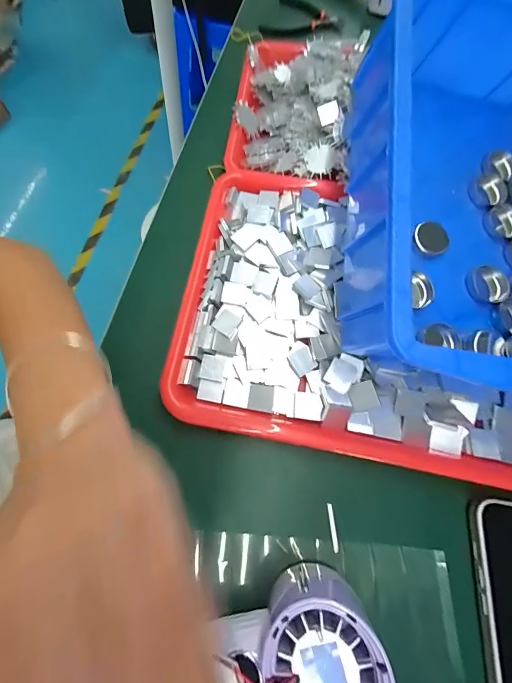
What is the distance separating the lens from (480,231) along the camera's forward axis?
0.998 ft

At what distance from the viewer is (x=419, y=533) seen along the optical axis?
275 millimetres

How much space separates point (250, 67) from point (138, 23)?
1.39m

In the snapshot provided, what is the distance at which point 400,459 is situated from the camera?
0.27m

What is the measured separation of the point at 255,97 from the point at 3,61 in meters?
1.75

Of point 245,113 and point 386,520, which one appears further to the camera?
point 245,113

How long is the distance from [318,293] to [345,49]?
308mm

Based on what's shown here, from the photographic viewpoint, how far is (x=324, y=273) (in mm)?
308

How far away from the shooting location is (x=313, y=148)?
34.6 centimetres

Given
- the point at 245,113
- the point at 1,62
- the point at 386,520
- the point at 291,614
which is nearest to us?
the point at 291,614

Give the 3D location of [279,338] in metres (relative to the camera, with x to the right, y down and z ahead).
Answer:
(0.019, -0.005, 0.305)

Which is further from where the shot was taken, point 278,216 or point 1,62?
point 1,62

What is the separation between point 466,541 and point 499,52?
38.9 cm

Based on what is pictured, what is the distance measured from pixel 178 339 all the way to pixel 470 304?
241 mm

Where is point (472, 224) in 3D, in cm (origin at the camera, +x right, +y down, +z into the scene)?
(18.8, -10.6, 30.4)

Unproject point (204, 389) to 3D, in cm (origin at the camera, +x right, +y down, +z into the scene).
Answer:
(-4.4, 3.7, 28.6)

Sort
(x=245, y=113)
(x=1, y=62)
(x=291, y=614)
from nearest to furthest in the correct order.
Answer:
(x=291, y=614)
(x=245, y=113)
(x=1, y=62)

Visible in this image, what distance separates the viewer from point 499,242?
30.4cm

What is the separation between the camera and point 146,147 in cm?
126.0

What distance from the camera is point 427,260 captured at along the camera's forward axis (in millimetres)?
288

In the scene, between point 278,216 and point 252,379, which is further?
point 278,216

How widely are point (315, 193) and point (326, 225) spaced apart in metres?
0.05

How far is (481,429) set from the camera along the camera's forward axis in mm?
291
